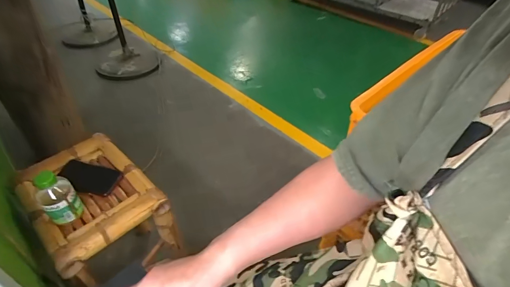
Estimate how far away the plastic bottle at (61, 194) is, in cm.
68.8
